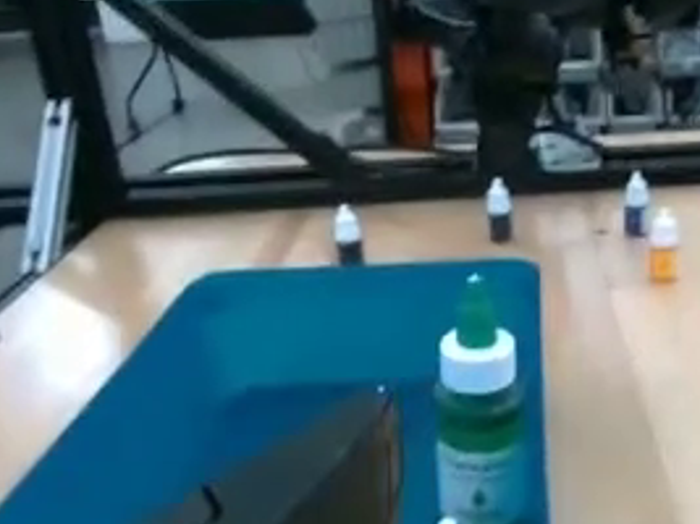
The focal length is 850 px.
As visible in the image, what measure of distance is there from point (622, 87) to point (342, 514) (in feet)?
7.565

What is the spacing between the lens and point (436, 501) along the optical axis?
1.241ft

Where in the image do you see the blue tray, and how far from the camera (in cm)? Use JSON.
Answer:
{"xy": [200, 444], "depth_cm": 45.0}

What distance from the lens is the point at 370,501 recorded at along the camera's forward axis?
0.089m

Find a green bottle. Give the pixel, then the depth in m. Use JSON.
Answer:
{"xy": [483, 444], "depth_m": 0.306}

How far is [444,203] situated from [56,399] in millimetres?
370

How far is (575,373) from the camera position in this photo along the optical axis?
45.9 cm

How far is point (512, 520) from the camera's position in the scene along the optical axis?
1.052ft

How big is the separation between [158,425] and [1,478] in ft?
0.300

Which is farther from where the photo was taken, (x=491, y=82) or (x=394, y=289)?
(x=491, y=82)

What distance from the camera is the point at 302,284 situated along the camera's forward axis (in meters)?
0.470

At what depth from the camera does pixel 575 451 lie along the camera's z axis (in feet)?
1.291

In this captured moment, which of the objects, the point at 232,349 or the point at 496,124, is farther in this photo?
the point at 496,124

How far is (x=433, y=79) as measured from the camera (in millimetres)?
2714

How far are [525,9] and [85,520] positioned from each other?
1.261 ft

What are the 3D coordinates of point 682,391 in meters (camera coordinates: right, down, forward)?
(0.176, 0.069, 0.425)

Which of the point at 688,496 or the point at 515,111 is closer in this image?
the point at 688,496

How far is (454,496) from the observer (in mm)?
325

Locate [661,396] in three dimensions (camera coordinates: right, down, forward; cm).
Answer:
(16.3, 7.2, 42.3)
